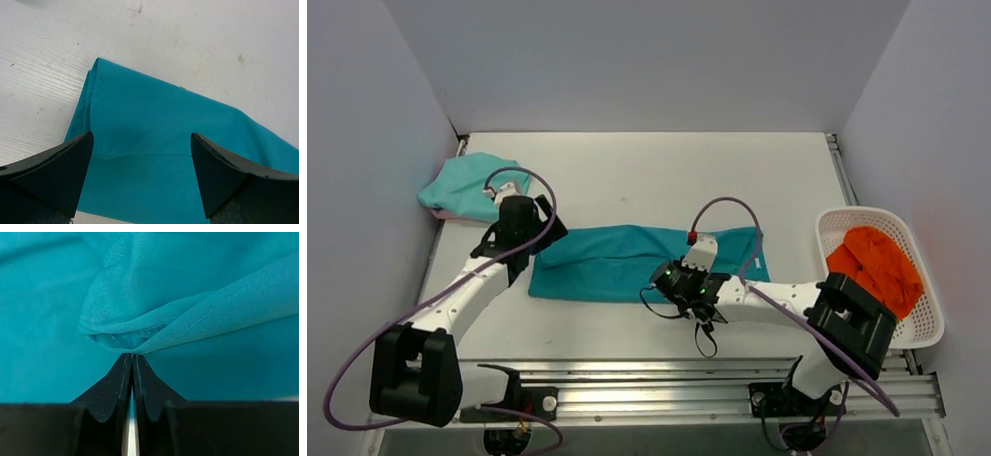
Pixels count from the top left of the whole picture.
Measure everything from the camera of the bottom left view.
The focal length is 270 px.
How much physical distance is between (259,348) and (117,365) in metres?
0.088

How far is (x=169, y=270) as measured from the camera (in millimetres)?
157

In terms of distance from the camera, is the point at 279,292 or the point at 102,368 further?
the point at 102,368

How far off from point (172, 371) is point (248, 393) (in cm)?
5.0

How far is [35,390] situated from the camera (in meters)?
0.187

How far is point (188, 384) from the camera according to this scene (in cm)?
16.6

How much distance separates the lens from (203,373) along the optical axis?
0.544 ft

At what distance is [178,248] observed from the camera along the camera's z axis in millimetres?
154

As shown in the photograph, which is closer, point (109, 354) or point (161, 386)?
point (161, 386)

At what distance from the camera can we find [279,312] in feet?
0.512

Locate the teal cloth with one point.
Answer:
[141, 330]

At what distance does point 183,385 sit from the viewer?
16.6cm

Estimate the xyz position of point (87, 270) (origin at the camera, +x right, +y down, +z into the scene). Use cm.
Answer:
(-4.2, -4.9, 17.8)

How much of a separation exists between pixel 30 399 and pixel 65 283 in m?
0.086

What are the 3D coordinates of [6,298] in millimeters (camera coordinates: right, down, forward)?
(-102, -33, 185)

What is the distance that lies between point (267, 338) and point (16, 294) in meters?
0.168

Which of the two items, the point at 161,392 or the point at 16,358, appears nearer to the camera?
the point at 161,392

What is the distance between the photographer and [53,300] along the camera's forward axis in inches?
7.07
